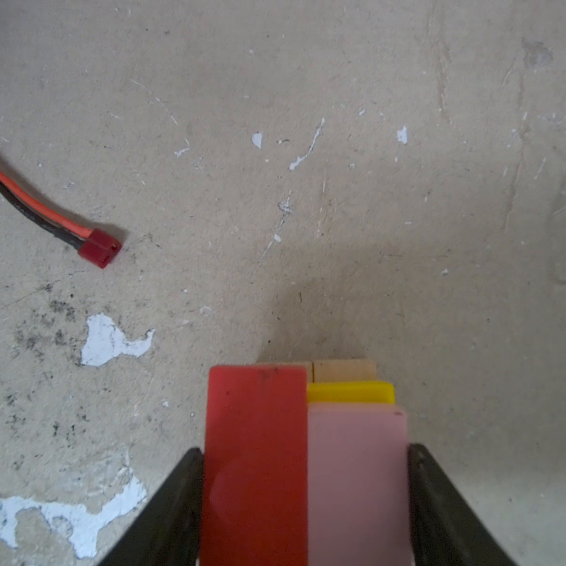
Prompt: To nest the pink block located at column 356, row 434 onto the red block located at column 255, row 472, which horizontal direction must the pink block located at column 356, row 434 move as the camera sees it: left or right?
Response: left

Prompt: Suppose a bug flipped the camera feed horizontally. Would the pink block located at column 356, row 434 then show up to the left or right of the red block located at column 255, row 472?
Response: left

